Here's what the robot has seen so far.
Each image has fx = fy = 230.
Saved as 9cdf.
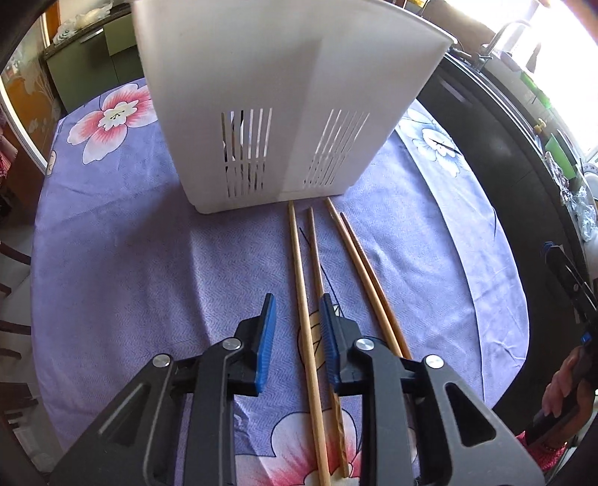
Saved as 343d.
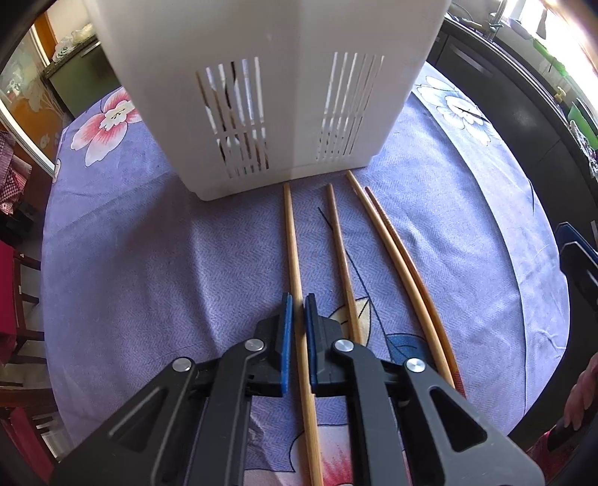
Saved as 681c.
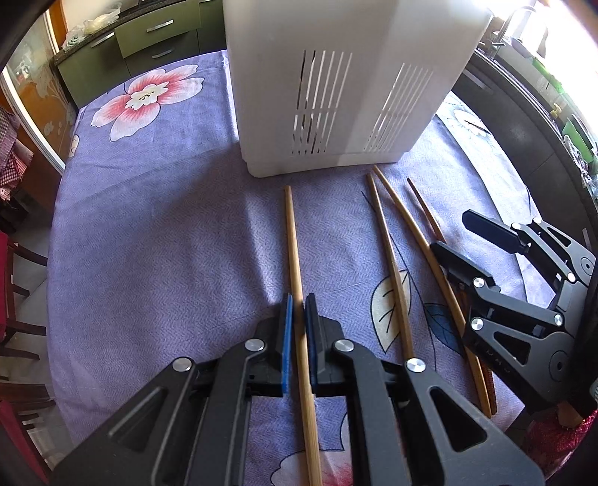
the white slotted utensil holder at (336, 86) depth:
9.4 cm
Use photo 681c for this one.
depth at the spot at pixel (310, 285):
13.4 cm
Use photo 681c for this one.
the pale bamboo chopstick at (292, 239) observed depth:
14.0 cm
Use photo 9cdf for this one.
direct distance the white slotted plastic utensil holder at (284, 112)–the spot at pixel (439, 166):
25.6 cm
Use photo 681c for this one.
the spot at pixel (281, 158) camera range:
14.3 cm
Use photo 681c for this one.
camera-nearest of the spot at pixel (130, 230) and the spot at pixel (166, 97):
The spot at pixel (130, 230)
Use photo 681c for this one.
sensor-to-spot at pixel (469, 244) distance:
15.7 cm
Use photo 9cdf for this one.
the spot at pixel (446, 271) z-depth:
19.3 cm
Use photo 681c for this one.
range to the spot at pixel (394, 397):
6.3 cm
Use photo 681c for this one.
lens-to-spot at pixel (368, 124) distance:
12.5 cm
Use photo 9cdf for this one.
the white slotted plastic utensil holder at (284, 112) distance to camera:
9.5 cm
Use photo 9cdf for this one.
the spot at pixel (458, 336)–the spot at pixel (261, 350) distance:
20.0 cm
